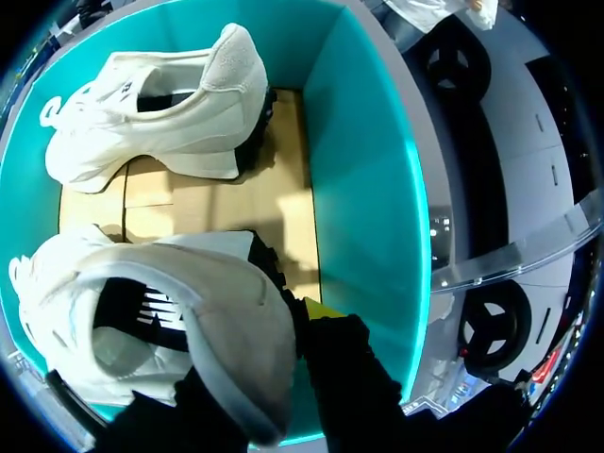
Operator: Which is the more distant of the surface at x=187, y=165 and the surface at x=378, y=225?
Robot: the surface at x=187, y=165
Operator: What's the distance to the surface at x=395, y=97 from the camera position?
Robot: 8.1 centimetres
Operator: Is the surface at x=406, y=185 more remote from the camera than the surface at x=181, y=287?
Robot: yes
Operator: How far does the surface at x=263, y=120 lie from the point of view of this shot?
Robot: 13.6 centimetres
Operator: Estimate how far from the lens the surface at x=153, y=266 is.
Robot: 6.3 centimetres
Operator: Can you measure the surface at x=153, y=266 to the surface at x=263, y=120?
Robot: 12.5 centimetres
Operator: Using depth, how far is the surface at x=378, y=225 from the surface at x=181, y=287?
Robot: 10.1 centimetres
